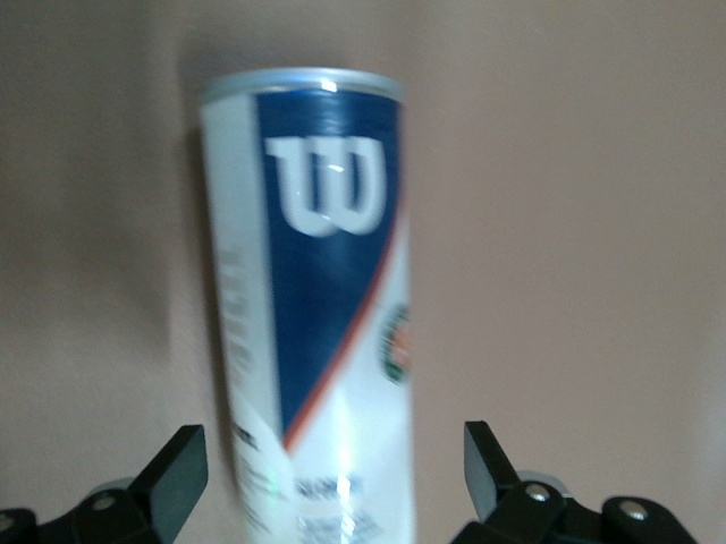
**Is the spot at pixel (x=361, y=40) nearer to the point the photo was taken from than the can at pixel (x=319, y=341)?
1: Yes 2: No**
2: No

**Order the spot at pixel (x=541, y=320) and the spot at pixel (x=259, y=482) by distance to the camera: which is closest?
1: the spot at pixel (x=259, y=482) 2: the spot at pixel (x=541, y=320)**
1: the spot at pixel (x=259, y=482)

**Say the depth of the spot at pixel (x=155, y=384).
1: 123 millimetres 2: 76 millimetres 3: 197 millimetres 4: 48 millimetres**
3: 197 millimetres

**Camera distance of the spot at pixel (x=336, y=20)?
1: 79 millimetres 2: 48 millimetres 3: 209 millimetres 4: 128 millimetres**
3: 209 millimetres

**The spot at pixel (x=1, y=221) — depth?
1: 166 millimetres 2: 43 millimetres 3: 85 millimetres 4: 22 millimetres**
1: 166 millimetres

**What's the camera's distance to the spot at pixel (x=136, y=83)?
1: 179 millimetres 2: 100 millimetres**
1: 179 millimetres

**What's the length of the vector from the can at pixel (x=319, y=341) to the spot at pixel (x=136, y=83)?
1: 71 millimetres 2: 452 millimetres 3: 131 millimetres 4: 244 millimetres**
3: 131 millimetres

